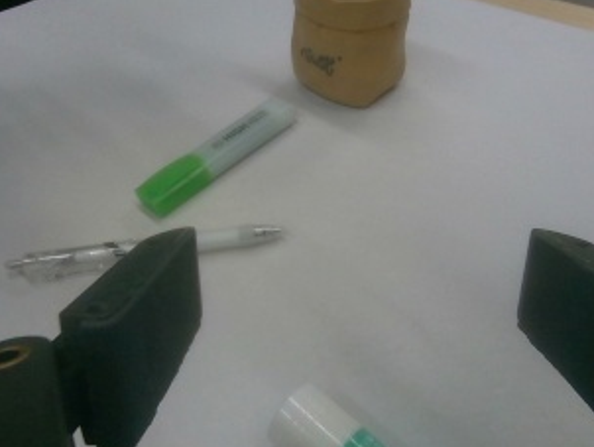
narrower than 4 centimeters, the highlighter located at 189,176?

Yes.

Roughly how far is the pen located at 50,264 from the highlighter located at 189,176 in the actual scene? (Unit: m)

It's about 0.088 meters.

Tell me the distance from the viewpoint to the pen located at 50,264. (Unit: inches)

I'd estimate 8.9 inches.

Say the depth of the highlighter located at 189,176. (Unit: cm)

Looks like 25.6 centimeters.

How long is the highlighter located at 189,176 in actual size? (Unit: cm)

It's 11.9 centimeters long.

